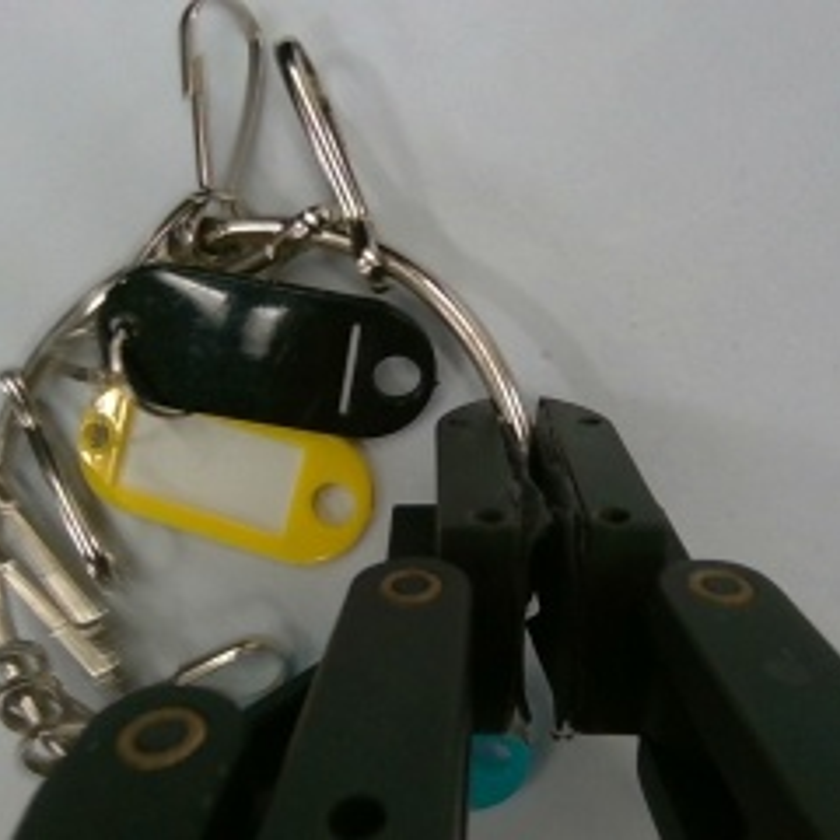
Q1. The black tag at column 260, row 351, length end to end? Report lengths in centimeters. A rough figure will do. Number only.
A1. 5

